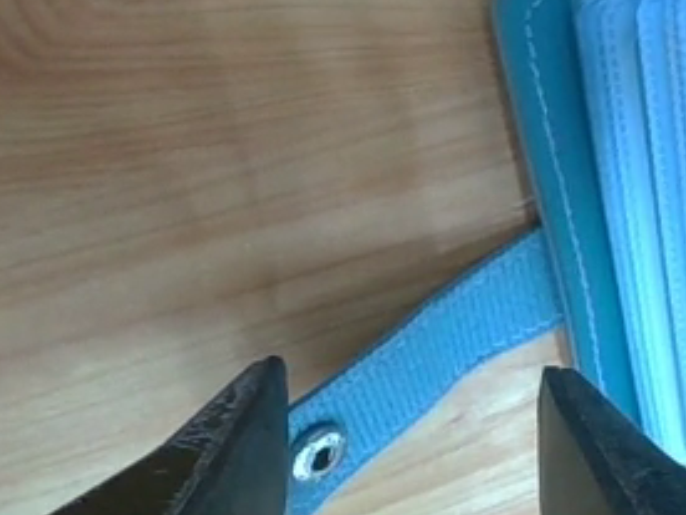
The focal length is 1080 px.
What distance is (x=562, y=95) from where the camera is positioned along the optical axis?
149mm

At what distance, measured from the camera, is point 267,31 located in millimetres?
139

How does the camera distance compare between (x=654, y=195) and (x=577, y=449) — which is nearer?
(x=577, y=449)

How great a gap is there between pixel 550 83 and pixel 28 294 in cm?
7.7

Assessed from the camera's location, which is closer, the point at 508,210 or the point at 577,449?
the point at 577,449

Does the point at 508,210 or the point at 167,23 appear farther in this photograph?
the point at 508,210

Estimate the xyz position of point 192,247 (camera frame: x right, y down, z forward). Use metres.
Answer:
(-0.021, -0.001, 0.153)

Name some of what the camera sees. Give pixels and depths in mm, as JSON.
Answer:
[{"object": "tab strap", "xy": [443, 342], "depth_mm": 172}]

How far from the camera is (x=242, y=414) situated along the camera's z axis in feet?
0.395

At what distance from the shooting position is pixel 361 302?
166 mm

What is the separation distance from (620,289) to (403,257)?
0.035 meters

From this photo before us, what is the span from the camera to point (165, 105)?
141 millimetres

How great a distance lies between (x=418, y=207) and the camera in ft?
0.523

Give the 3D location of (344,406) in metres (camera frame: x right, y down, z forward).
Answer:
(0.001, 0.024, 0.171)

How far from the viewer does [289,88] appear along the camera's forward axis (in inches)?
5.66

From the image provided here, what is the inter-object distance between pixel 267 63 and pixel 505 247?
0.049 m

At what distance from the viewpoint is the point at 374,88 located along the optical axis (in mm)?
147

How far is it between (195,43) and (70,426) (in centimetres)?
6.2
